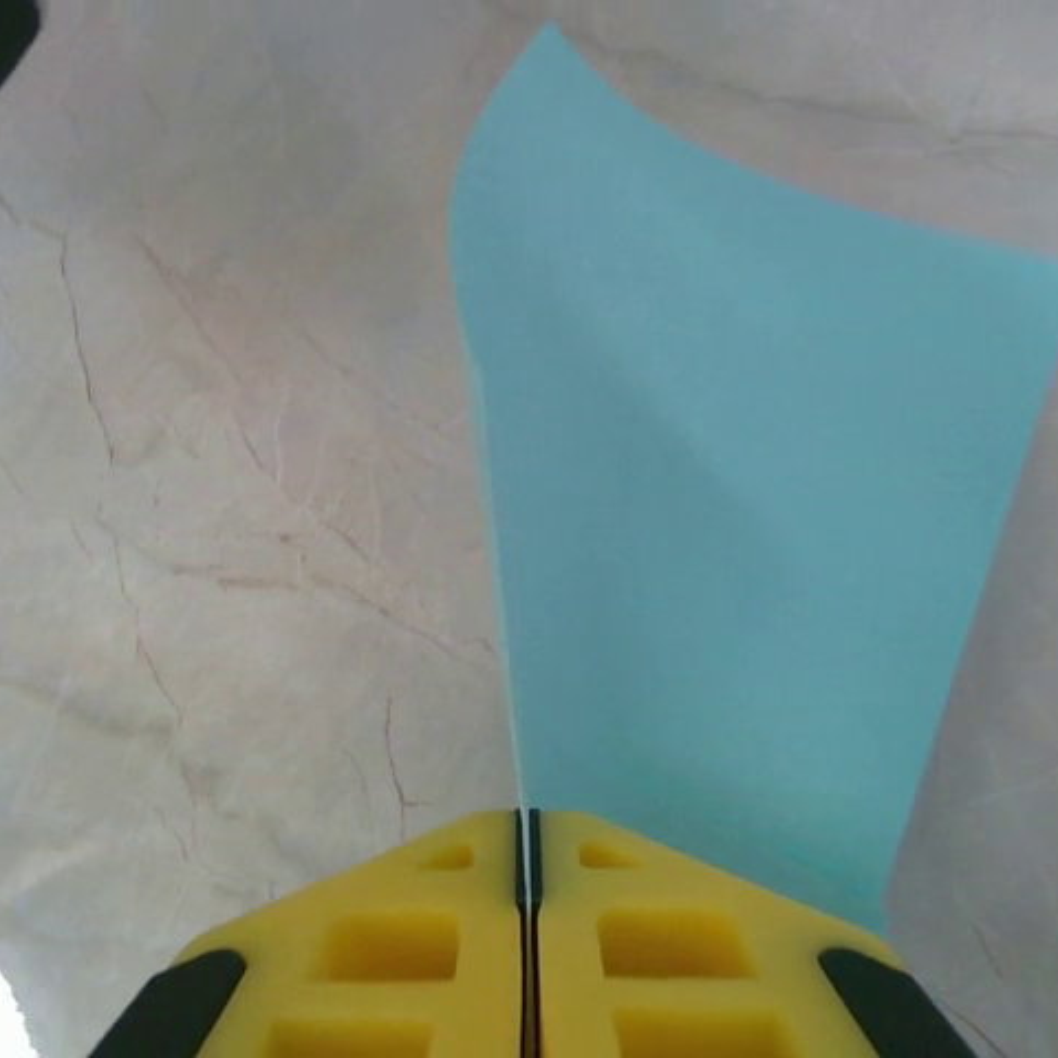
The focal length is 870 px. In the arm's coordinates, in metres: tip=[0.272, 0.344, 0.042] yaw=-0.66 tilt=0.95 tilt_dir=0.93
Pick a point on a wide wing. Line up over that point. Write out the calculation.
Wide wing: pixel (748, 532)
Where the gripper would land: (537, 890)
Gap right in the picture ≈ 0.036 m
Gap up in the picture ≈ 0.052 m
Picture right, in the arm's axes = (cos(yaw), sin(yaw)) = (cos(-0.66), sin(-0.66)) = (0.790, -0.613)
Picture up, in the arm's axes = (-sin(yaw), cos(yaw)) = (0.613, 0.790)
Move = gap right × picture right + gap up × picture up = 0.036 × (0.790, -0.613) + 0.052 × (0.613, 0.790) = (0.060, 0.019) m
Target = tip + move = (0.272, 0.344) + (0.060, 0.019) = (0.332, 0.363) m
Length of the move = √(0.060² + 0.019²) = 0.063 m
Lined up before moving (within 0.02 m)? 0.063 ≥ 0.02, so no
